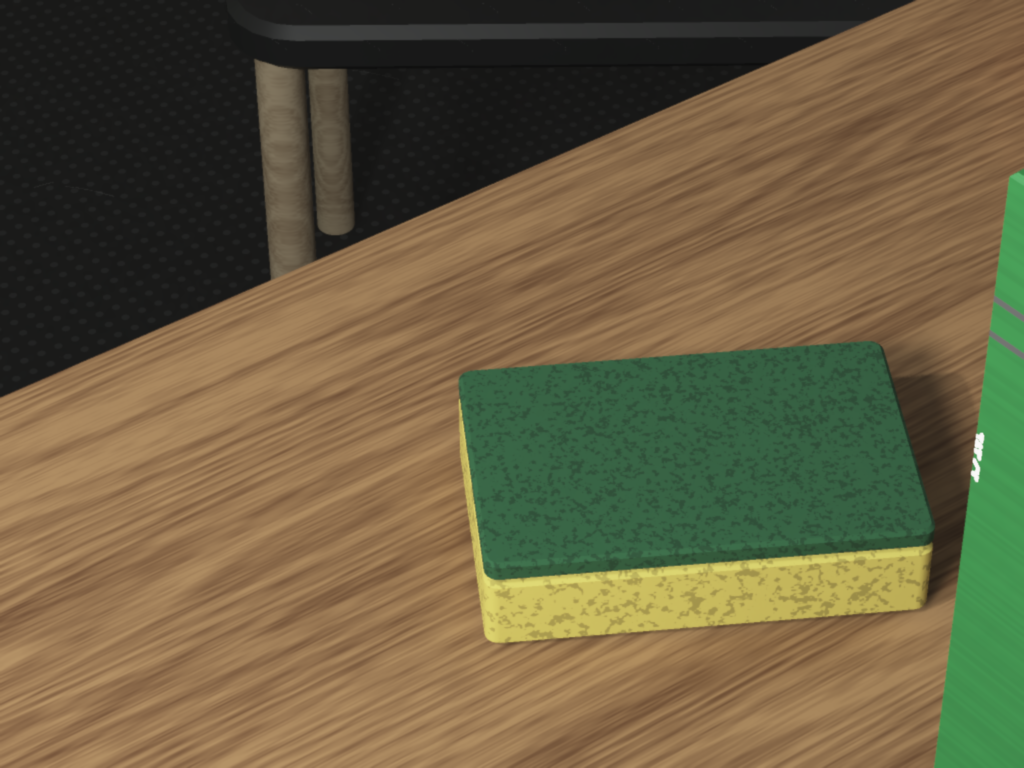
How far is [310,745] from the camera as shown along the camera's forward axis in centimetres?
74.7

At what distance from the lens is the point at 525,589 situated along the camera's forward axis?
0.758m

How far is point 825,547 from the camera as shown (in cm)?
75.9

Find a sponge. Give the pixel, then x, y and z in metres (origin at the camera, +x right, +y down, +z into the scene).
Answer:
[691, 491], at (0.044, 0.027, 0.770)

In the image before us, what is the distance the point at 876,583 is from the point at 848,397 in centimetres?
5.3

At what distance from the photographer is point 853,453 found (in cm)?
78.0

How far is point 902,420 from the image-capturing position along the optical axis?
0.789 meters

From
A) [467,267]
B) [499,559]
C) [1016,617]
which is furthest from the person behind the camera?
[467,267]

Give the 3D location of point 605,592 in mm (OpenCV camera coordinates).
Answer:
(23, 51, 761)

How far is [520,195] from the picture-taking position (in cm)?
90.4

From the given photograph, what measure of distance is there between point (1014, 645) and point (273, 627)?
318 millimetres

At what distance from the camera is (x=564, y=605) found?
2.503 feet

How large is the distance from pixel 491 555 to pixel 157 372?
0.455 feet

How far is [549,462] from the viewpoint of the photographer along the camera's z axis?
0.778 meters

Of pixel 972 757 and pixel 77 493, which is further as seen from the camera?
pixel 77 493

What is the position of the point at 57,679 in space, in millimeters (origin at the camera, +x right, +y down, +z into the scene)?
(-112, 72, 764)

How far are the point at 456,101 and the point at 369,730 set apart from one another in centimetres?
172.3
